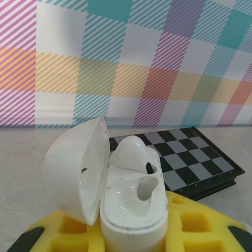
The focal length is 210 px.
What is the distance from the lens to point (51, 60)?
0.43m

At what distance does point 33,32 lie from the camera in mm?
390

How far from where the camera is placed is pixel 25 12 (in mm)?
368

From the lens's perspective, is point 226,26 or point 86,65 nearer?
point 86,65

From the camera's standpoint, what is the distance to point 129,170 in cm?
7.6

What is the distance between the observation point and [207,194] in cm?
42.8

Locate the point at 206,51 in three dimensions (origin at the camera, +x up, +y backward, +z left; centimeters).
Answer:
(20.2, -55.0, -22.0)

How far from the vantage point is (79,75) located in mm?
469

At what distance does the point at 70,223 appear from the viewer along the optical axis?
69 millimetres

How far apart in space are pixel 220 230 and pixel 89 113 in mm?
497

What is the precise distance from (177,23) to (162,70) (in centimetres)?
11.5

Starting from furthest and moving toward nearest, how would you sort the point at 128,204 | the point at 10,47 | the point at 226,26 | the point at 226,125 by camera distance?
the point at 226,125, the point at 226,26, the point at 10,47, the point at 128,204

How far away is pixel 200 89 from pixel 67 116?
1.306ft

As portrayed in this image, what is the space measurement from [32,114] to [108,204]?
47.6 cm

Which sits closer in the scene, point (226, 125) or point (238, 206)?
point (238, 206)

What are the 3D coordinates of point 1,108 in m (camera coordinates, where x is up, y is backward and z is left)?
(0.037, -0.452, 0.269)

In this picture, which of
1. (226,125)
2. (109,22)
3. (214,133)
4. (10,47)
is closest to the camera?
(10,47)

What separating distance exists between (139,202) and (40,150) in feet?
1.33

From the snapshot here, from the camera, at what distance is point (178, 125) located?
684 millimetres

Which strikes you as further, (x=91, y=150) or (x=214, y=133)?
(x=214, y=133)

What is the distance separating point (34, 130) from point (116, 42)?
273 mm

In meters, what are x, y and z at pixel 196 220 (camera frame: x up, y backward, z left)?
(-0.032, -0.067, -0.023)

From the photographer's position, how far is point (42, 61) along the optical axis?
42.5 centimetres
